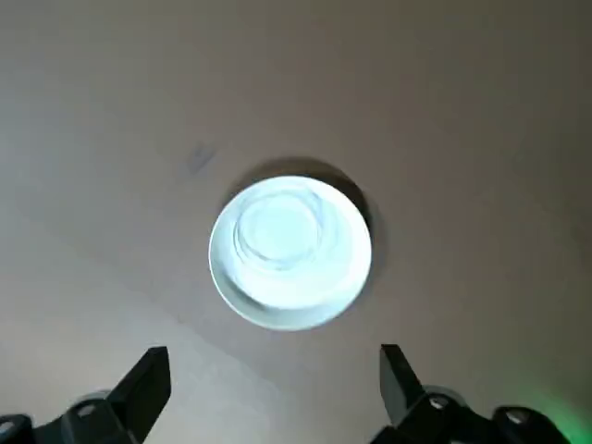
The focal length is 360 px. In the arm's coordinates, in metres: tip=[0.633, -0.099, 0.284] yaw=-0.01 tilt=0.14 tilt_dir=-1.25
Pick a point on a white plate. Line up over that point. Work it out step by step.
White plate: at (290, 245)
Spot straight below the gripper: (280, 214)
Offset right in the image ≈ 0.012 m
Offset up in the image ≈ -0.040 m
Image right, in the arm's axes = (cos(yaw), sin(yaw)) = (cos(-0.01), sin(-0.01)) = (1.000, -0.010)
Image up, in the arm's axes = (-sin(yaw), cos(yaw)) = (0.010, 1.000)
Move = offset right × image right + offset up × image up = 0.012 × (1.000, -0.010) + (-0.040) × (0.010, 1.000) = (0.012, -0.040) m
Goal = tip + move = (0.633, -0.099) + (0.012, -0.040) = (0.645, -0.139) m
Distance to move = √(0.012² + (-0.040)²) = 0.042 m
Lined up before the move (within 0.02 m)? 0.042 ≥ 0.02, so no
